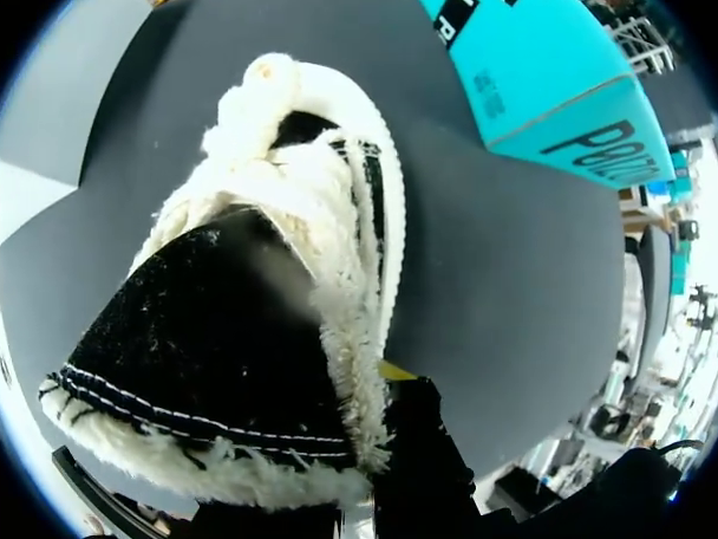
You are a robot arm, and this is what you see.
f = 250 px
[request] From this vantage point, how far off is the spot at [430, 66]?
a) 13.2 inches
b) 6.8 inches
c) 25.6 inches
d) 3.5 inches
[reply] b
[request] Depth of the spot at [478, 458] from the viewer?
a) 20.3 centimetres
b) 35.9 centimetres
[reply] a
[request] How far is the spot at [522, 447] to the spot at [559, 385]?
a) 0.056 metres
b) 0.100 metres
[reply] b
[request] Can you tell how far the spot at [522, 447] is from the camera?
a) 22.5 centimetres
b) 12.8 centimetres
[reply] a
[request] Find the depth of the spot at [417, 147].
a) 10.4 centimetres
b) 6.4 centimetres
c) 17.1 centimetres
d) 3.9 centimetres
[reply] c
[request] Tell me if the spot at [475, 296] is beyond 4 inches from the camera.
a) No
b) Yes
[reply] b
